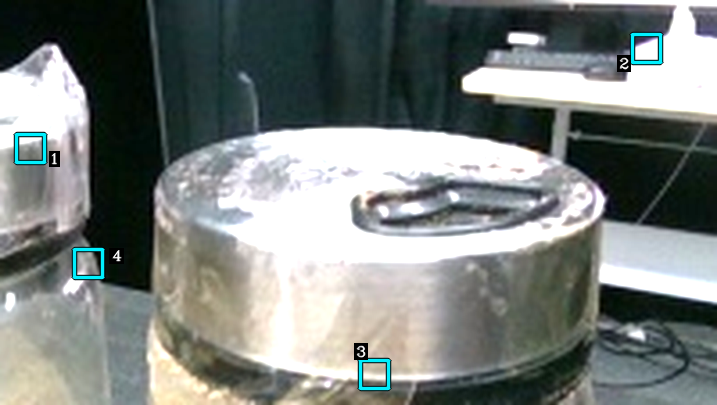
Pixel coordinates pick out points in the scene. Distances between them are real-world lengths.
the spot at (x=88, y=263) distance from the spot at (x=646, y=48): 1.34 metres
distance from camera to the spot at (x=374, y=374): 0.08 metres
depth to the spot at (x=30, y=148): 0.11 metres
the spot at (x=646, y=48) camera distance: 1.34 metres
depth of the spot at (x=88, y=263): 0.13 metres
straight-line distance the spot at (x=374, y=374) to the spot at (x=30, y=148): 0.06 metres
